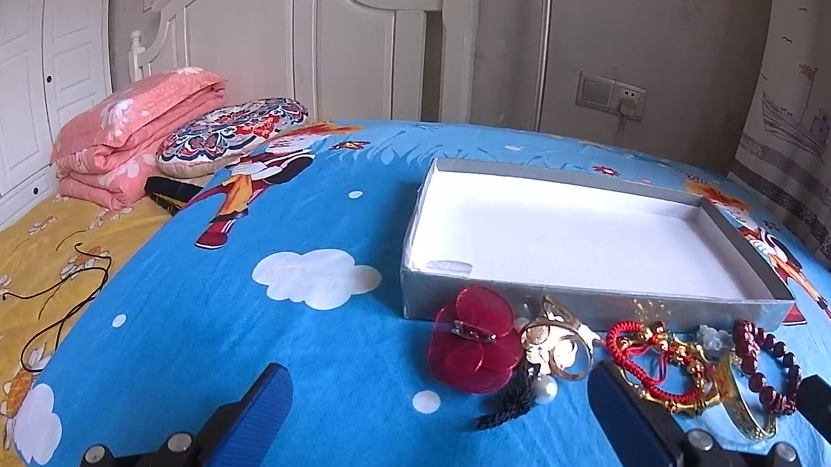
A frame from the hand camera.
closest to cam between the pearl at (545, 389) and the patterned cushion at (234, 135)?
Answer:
the pearl
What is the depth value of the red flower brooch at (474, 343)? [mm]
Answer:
153 millimeters
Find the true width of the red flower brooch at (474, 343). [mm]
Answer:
43 millimeters
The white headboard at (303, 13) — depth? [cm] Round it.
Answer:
76 centimeters
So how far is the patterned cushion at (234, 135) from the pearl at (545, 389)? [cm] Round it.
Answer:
69 centimeters
